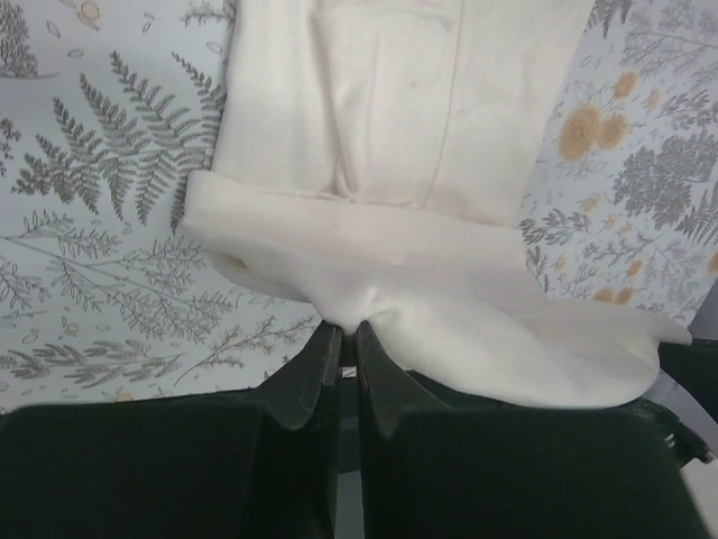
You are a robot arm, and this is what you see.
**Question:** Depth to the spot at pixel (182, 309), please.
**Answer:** 11.7 inches

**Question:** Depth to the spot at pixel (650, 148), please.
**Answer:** 16.5 inches

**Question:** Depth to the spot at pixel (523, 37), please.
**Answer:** 12.2 inches

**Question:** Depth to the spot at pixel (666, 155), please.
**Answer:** 17.1 inches

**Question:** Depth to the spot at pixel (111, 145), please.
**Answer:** 9.3 inches

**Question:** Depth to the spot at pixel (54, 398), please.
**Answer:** 11.3 inches

